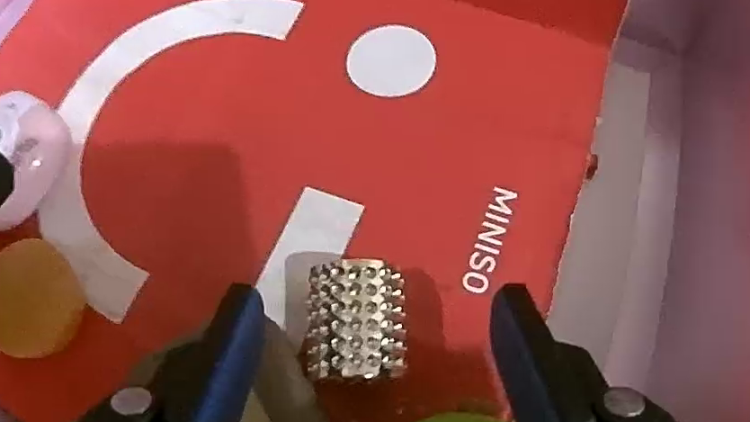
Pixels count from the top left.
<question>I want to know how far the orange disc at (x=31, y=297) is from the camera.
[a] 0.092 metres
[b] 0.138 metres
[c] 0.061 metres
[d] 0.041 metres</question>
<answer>[b] 0.138 metres</answer>
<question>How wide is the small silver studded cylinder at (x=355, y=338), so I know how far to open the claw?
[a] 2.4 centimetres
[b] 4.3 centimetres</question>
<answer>[a] 2.4 centimetres</answer>
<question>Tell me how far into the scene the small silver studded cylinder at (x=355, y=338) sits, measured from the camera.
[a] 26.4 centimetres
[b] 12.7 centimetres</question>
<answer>[b] 12.7 centimetres</answer>
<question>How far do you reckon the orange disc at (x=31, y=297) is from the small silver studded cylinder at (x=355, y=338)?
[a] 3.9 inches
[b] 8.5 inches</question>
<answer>[a] 3.9 inches</answer>
